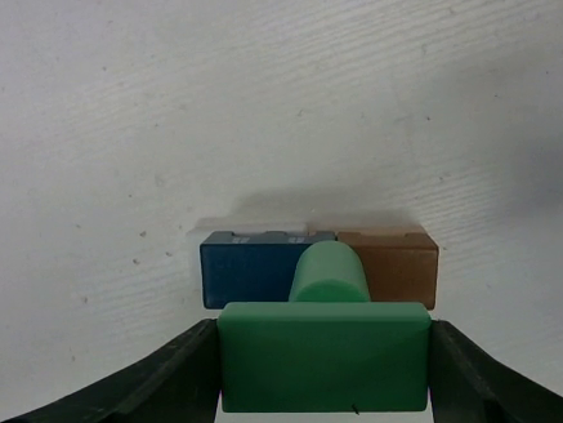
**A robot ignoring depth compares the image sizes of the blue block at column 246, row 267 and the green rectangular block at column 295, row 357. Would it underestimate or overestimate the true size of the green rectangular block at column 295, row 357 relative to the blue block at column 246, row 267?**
Overestimate.

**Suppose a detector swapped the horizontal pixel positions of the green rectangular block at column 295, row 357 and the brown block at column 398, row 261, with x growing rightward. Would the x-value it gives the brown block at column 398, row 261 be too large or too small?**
Too small.

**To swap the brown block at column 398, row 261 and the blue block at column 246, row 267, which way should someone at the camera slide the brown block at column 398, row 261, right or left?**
Left.

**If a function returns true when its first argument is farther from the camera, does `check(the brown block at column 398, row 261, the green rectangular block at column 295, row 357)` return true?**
Yes.

